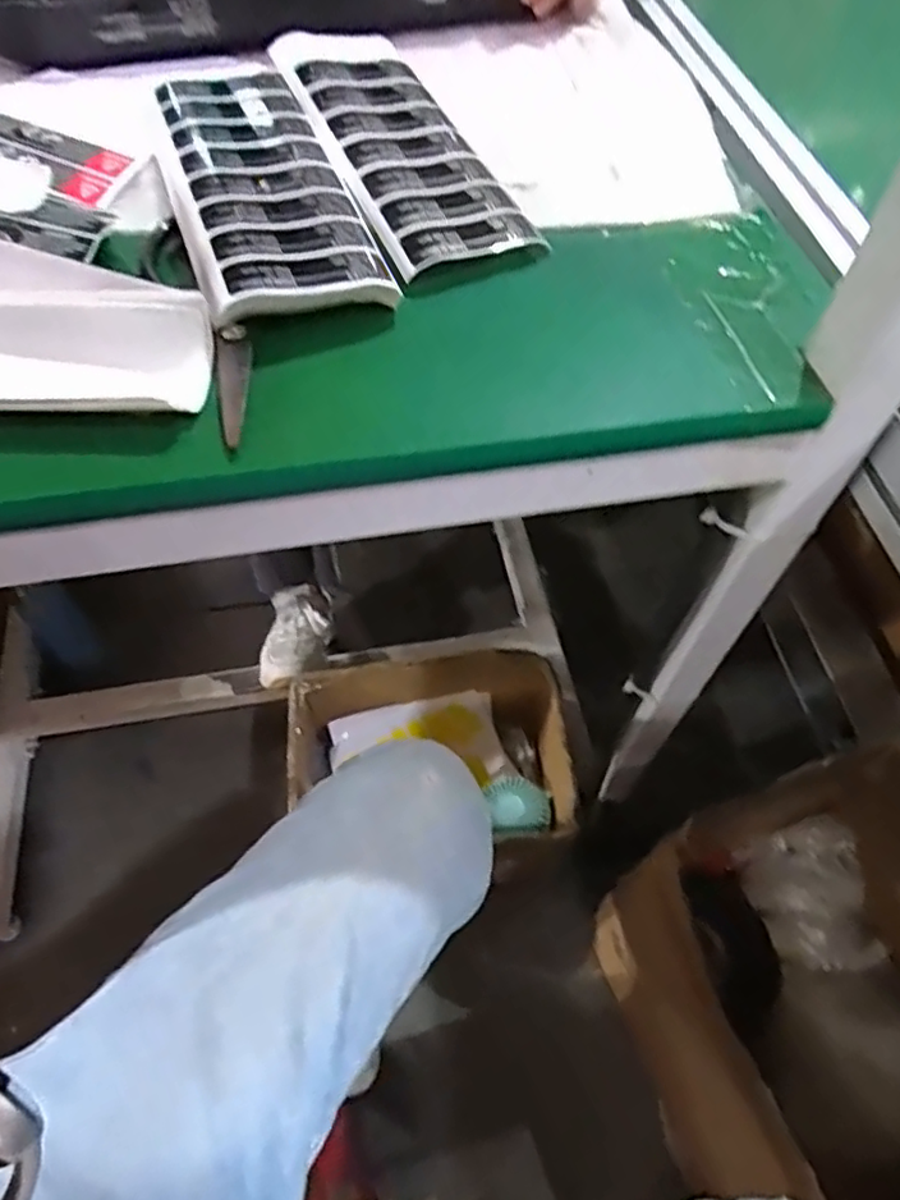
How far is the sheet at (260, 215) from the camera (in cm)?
43.2
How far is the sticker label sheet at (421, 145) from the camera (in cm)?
45.1
